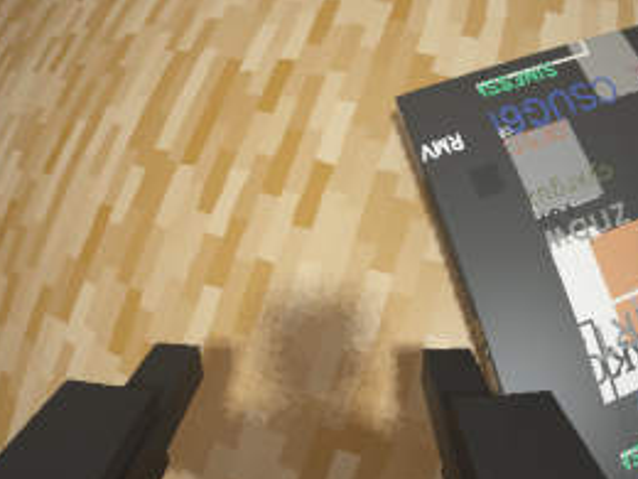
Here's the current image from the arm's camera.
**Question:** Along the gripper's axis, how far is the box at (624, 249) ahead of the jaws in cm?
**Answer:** 5.4 cm

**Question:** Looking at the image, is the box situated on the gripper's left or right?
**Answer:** right

